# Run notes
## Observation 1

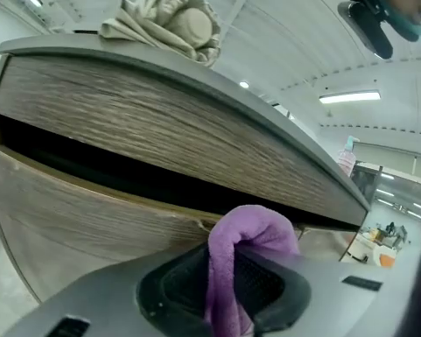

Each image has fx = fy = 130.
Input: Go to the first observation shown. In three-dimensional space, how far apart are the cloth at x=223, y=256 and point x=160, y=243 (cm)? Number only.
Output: 4.8
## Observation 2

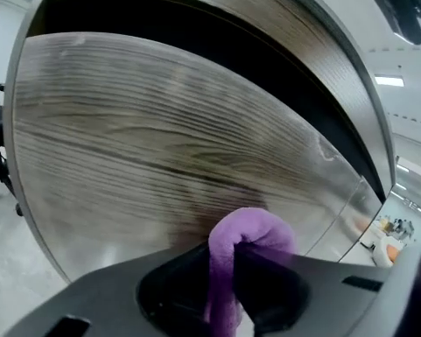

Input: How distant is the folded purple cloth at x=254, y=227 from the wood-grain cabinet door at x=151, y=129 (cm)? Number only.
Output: 9.3
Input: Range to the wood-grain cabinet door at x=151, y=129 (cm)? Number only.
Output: 6.4
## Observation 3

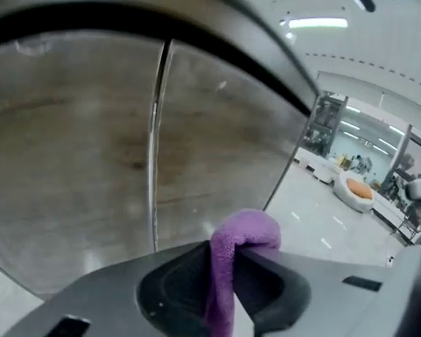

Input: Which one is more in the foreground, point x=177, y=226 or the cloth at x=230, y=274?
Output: cloth at x=230, y=274
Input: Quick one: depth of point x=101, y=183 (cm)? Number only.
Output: 12.9
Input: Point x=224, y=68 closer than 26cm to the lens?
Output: Yes
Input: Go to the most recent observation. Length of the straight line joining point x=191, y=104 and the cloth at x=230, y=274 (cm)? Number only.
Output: 17.0
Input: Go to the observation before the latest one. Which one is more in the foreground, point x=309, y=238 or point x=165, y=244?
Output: point x=165, y=244
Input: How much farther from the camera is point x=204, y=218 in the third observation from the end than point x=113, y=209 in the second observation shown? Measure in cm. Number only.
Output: 3.1
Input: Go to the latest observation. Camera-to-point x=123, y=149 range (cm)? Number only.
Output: 12.9
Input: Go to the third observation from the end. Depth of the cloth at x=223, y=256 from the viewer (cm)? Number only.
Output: 8.3
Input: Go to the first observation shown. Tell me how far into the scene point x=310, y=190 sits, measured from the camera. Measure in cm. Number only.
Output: 11.8
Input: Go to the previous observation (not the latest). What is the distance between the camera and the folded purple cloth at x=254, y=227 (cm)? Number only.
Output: 8.9
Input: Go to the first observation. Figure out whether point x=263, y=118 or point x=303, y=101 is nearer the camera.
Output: point x=263, y=118
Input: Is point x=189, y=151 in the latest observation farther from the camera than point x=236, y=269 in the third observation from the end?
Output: Yes
